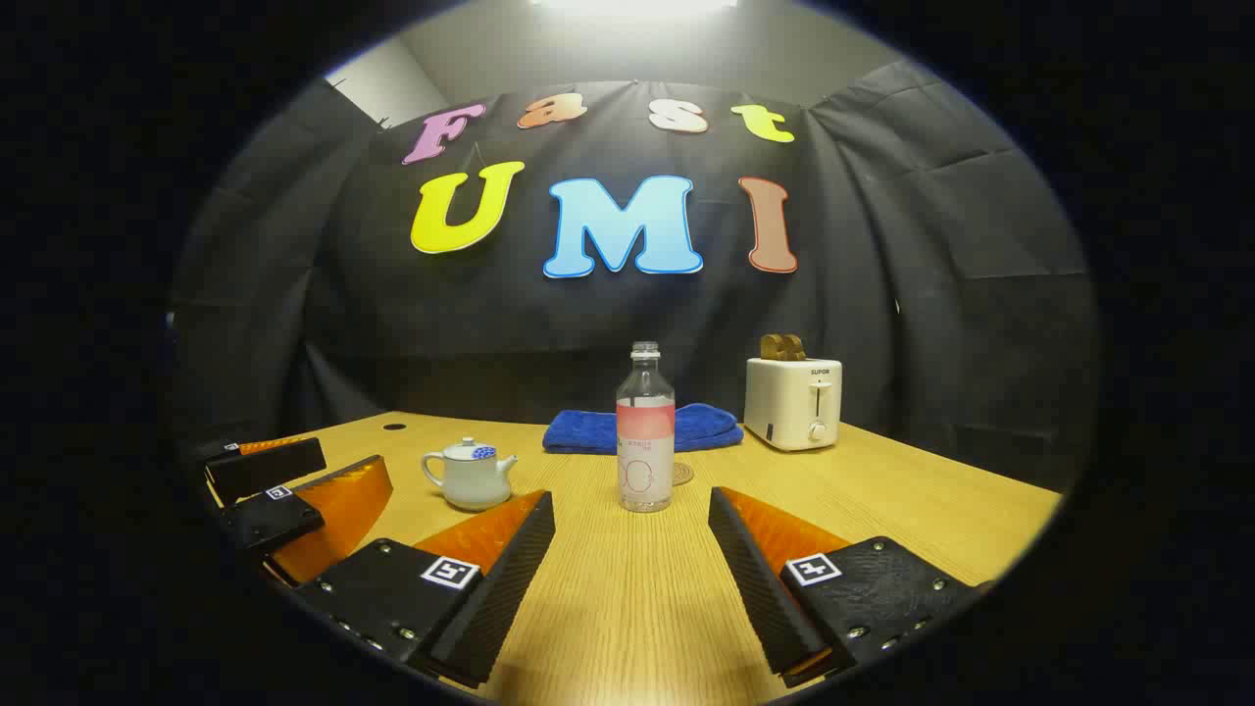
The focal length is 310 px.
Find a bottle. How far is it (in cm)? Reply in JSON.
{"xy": [647, 395], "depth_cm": 29.0}
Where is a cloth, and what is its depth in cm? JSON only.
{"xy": [581, 429], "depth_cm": 53.1}
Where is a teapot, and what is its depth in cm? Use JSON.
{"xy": [473, 486], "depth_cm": 26.1}
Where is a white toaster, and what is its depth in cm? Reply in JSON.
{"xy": [790, 385], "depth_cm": 43.9}
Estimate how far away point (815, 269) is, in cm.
69.0
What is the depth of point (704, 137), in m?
0.676
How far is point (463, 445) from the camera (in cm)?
28.4
